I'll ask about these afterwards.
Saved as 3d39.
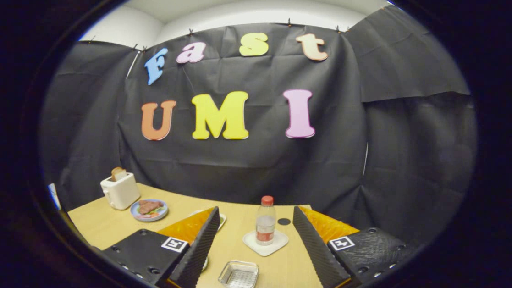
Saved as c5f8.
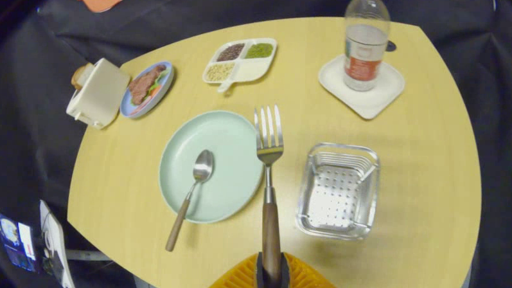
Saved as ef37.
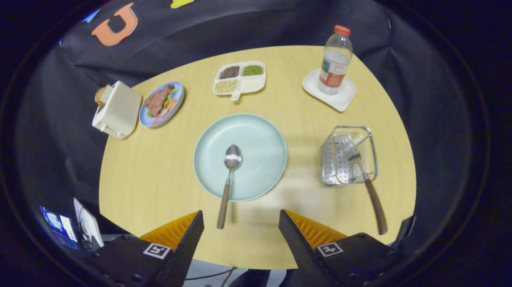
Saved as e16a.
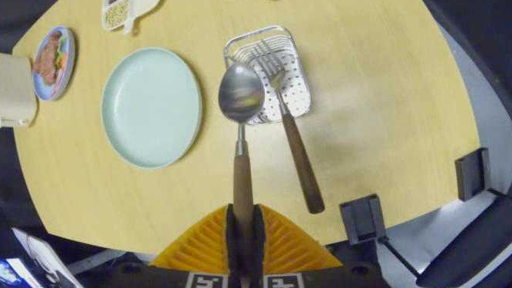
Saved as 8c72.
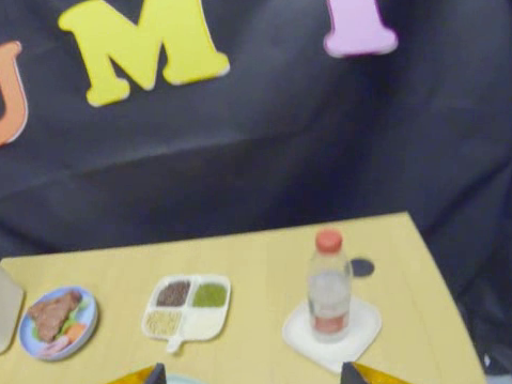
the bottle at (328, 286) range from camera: 15.8 inches
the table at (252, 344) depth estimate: 19.5 inches
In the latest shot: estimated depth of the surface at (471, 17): 20.3 inches
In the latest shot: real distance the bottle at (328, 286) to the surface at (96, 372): 17.0 inches
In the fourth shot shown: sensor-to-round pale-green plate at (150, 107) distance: 14.7 inches
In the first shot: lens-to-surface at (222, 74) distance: 27.3 inches
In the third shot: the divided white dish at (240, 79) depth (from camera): 16.1 inches
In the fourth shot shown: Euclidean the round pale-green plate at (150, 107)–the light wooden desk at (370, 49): 13.7 inches
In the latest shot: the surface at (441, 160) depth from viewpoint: 28.8 inches
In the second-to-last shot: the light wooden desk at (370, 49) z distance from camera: 11.2 inches
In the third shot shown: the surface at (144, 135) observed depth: 16.4 inches
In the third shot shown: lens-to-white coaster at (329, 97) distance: 13.6 inches
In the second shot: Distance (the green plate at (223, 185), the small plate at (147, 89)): 15.8 inches
